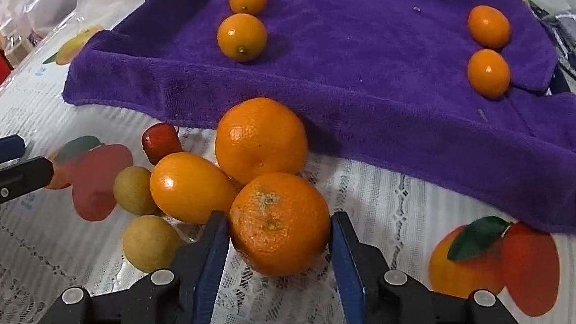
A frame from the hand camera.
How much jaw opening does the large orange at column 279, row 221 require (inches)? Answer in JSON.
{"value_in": 1.4}
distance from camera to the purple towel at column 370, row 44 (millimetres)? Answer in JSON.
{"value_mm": 208}
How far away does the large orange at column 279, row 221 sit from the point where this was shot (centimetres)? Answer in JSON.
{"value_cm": 10.2}
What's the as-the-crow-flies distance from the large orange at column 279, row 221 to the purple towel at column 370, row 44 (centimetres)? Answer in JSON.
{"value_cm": 15.9}
